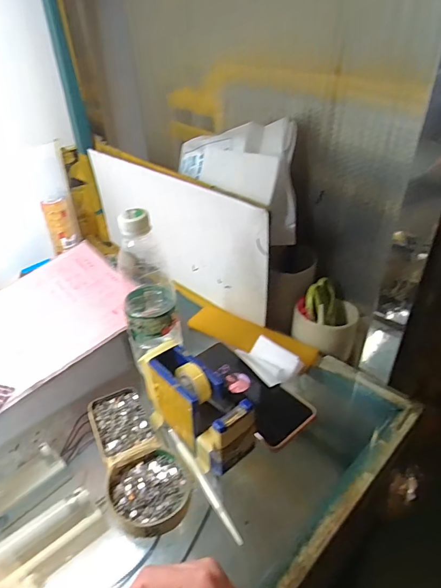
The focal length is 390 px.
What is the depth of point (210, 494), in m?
0.389
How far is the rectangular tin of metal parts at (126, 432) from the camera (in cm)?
44.7
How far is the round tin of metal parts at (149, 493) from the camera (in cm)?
37.9
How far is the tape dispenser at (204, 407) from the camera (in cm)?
42.3
